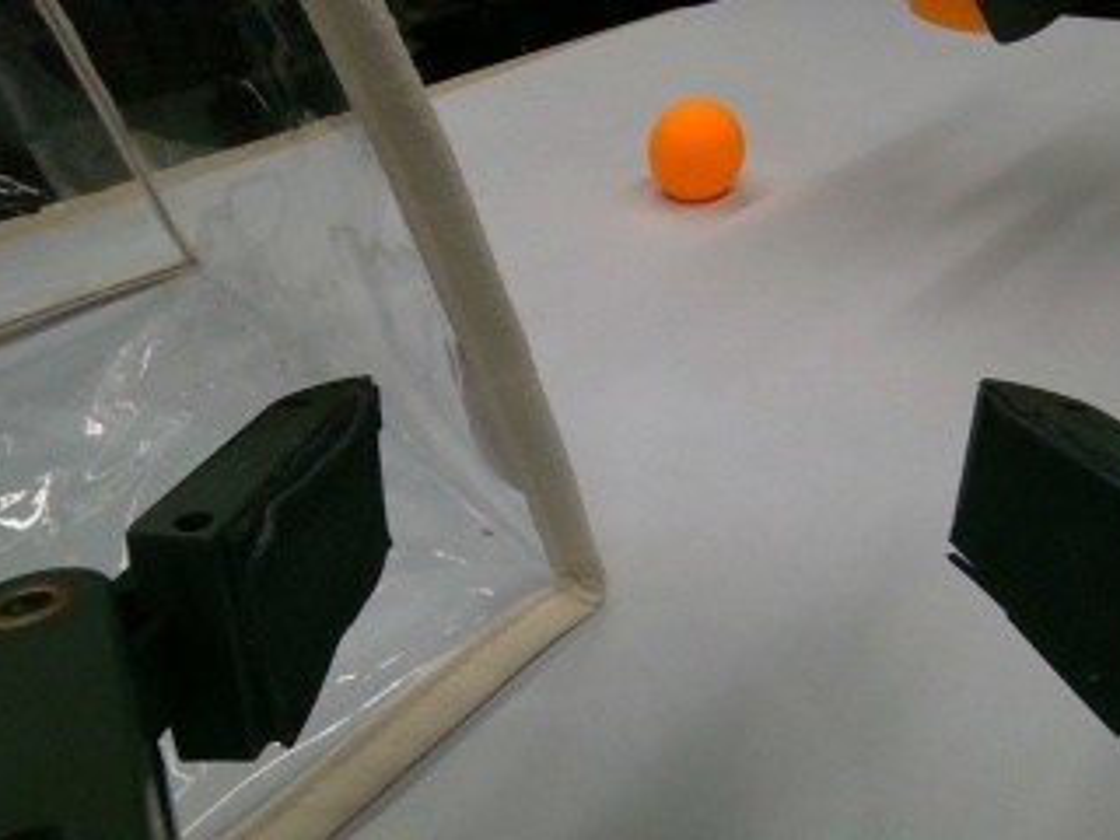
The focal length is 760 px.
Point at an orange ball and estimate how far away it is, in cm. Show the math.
Position in the image: (698, 131)
Opposite edges: (696, 99), (696, 201)
Apparent span = 201 - 99 = 102 px
True span ≈ 4.0 cm
Distance = focal length · true span / apparent span = 760 · 4.0 / 102 = 29.8 cm
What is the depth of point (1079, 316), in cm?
23.9
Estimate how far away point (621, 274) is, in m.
0.278
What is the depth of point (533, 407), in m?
0.135
